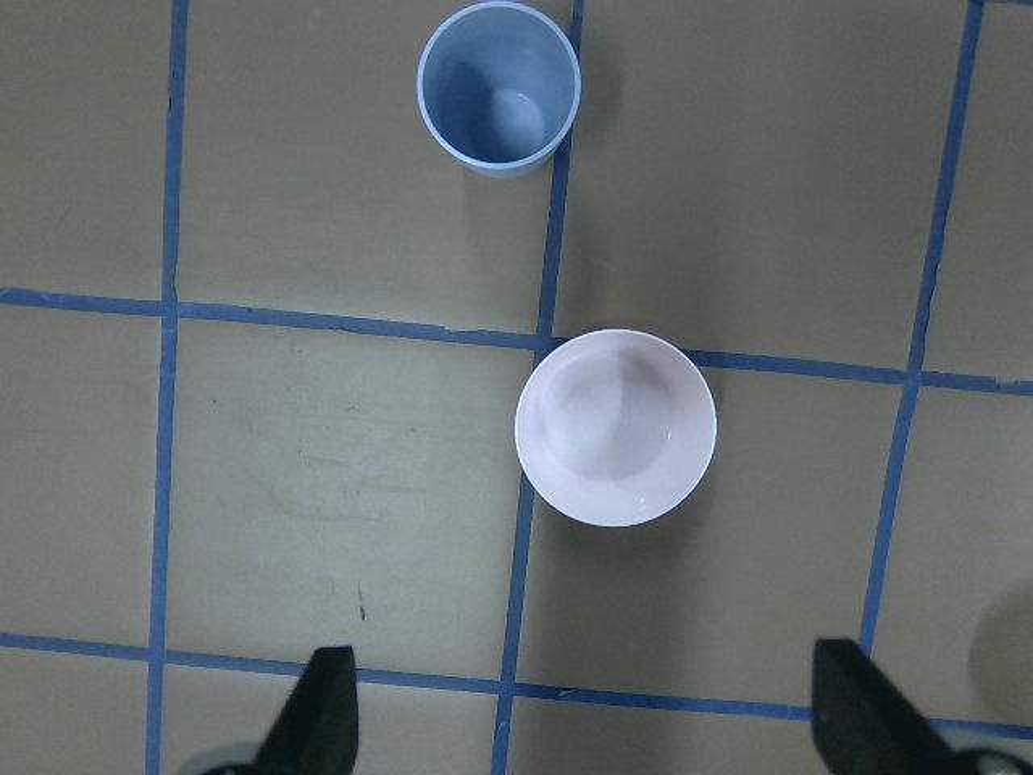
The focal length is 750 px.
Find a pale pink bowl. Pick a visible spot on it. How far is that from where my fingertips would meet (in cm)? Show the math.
Where the fingertips would meet: at (578, 658), depth ~ 16.0 cm
Pale pink bowl: at (614, 428), depth ~ 48.8 cm
Ahead = object depth - fingertip depth = 48.8 - 16.0 = 32.8 cm
Right of the fingertips ~ 4.7 cm
Down from the fingertips ~ -3.1 cm
Distance = sqrt(ahead**2 + right**2 + down**2) = sqrt(32.8**2 + 4.7**2 + (-3.1)**2) = 33.3 cm
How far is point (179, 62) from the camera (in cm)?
46.1
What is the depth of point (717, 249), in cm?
47.4
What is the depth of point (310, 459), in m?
0.494
